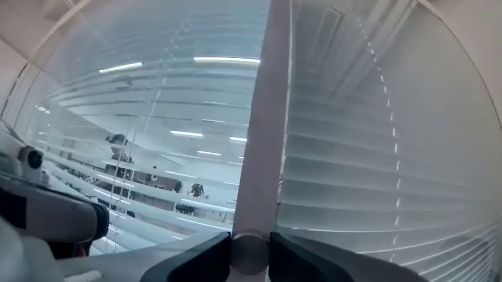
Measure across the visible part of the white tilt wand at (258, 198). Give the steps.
True span ~ 3.0 cm
Endpoints: (236, 195), (277, 201)
Apparent span = sqrt((277 - 236)**2 + (201 - 195)**2) = 41 px
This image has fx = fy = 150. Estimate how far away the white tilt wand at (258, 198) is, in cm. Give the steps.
Distance = focal length * true span / apparent span = 150 * 3.0 / 41 = 11.0 cm
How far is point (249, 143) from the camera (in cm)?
11.5
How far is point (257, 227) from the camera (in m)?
0.11
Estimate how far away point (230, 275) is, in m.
0.10
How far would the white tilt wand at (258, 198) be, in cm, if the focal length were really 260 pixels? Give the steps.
Distance = focal length * true span / apparent span = 260 * 3.0 / 41 = 19.0 cm
